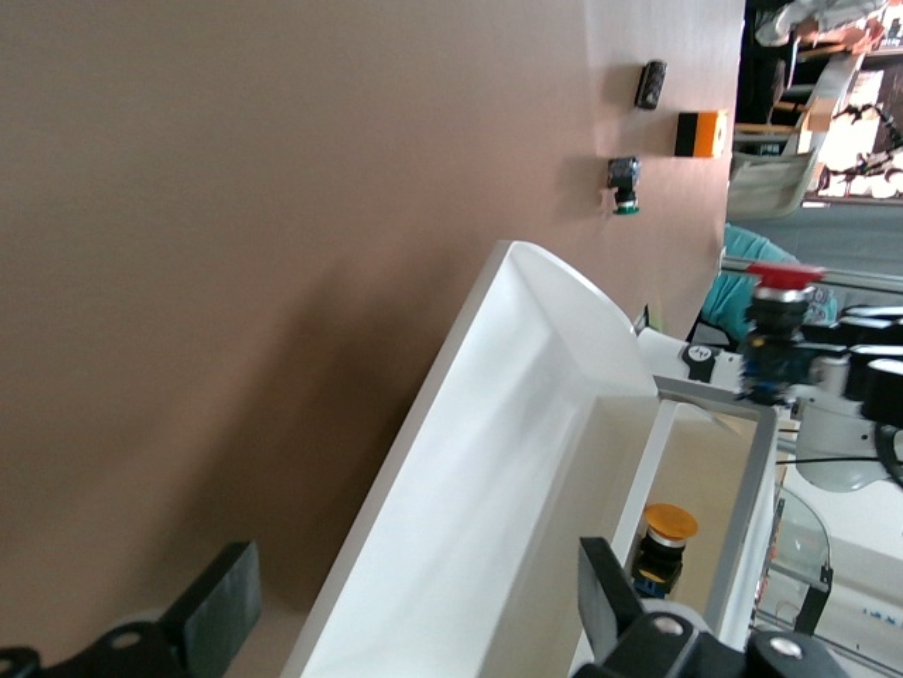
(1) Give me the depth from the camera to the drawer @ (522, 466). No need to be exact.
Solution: 0.38 metres.
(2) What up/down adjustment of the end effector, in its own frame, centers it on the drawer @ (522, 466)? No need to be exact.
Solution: 0.04 metres down.
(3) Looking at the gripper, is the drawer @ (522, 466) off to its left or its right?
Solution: Right.
